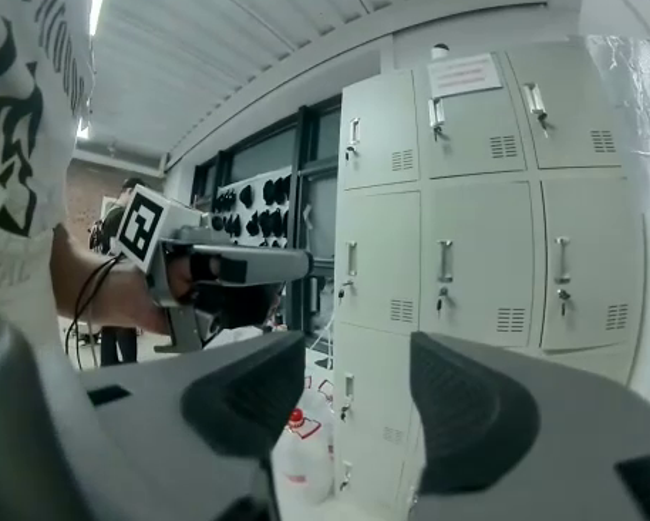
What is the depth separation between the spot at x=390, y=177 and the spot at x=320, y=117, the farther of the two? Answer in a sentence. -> Seen from the camera, the spot at x=320, y=117 lies further off than the spot at x=390, y=177 by about 1.222 m.
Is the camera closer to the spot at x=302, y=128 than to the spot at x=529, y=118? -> Nope.
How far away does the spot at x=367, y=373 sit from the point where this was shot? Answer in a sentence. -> As far as I can tell, the spot at x=367, y=373 is 0.676 m from the camera.
